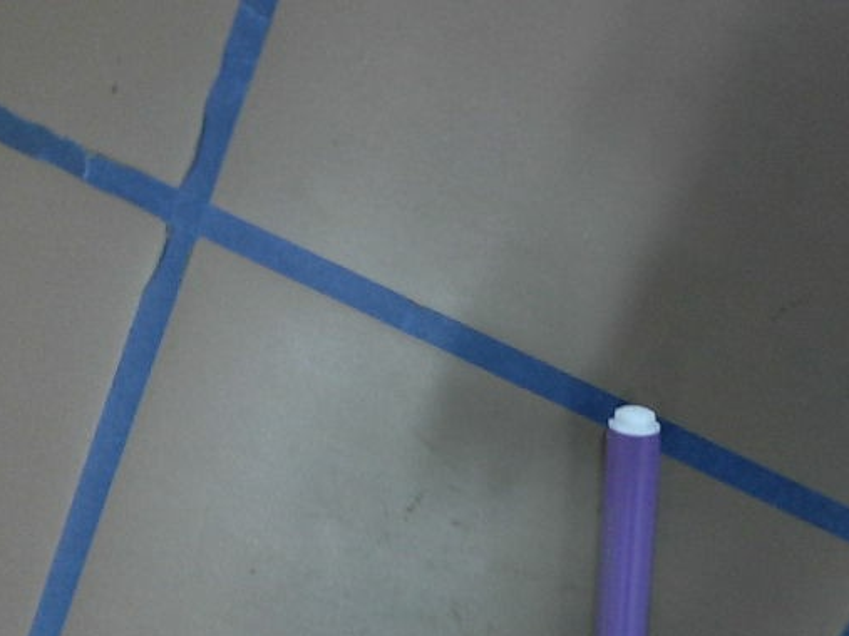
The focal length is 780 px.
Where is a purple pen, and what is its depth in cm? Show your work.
Pixel: (633, 442)
Edge pixels: (598, 603), (648, 606)
Apparent size = sqrt((648 - 598)**2 + (606 - 603)**2) = 50 px
True size ~ 1.5 cm
Depth = focal length * true size / apparent size = 780 * 1.5 / 50 = 23.4 cm
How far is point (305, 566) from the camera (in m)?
0.23
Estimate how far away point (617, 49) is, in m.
0.20
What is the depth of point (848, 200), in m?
0.21
